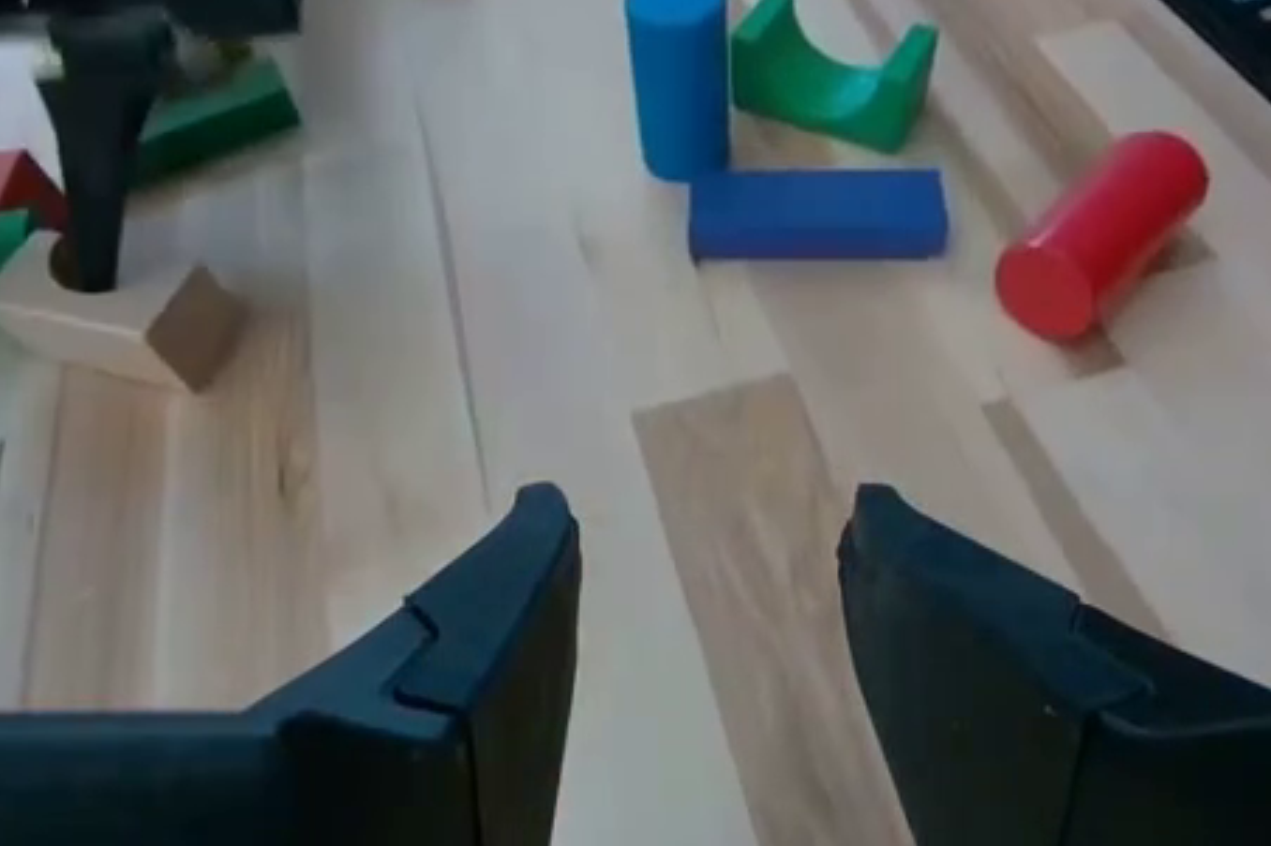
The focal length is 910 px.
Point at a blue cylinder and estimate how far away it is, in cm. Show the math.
Pixel: (673, 1)
Edge pixels: (632, 75), (725, 73)
Size in the image = √((725 − 632)² + (75 − 73)²) = 93 px
Real size ≈ 2.8 cm
Distance from the camera = focal length × real size / size in the image = 910 × 2.8 / 93 = 27.4 cm
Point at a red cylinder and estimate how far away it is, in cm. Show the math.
Pixel: (1072, 268)
Edge pixels: (1018, 319), (1191, 146)
Size in the image = √((1191 − 1018)² + (319 − 146)²) = 245 px
Real size ≈ 6.7 cm
Distance from the camera = focal length × real size / size in the image = 910 × 6.7 / 245 = 24.9 cm
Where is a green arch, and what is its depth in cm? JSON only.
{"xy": [853, 102], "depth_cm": 29.8}
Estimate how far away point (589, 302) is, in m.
0.28
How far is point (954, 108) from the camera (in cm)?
30.7
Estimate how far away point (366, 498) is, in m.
0.24
